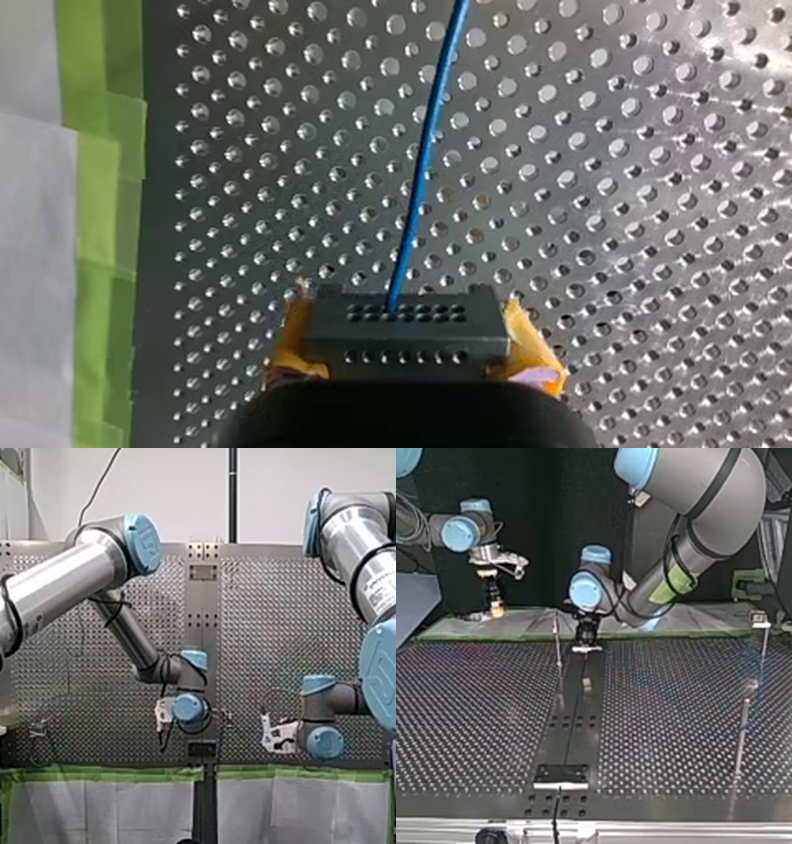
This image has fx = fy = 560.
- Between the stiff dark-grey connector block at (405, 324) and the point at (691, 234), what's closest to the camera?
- The stiff dark-grey connector block at (405, 324).
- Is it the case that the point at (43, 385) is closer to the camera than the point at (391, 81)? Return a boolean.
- False
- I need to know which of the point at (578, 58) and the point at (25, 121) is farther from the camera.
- The point at (25, 121).
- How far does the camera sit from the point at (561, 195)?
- About 29.5 cm.
